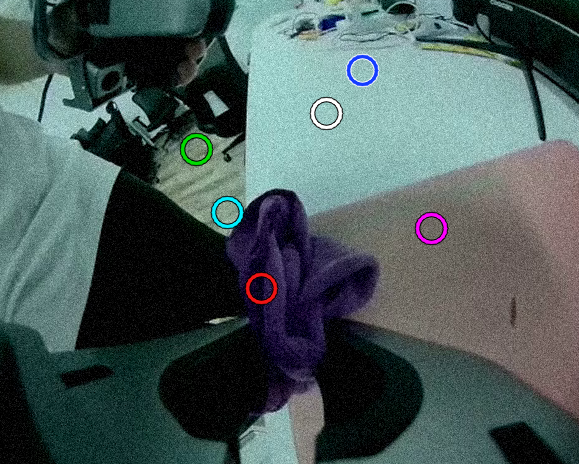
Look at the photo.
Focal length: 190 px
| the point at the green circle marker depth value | 193.7 cm |
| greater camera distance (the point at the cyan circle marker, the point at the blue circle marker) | the point at the cyan circle marker |
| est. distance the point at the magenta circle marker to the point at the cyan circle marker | 134.5 cm |
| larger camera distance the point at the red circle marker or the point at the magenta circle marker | the point at the magenta circle marker |
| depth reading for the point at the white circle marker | 23.4 cm |
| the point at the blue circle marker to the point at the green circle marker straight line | 217.7 cm |
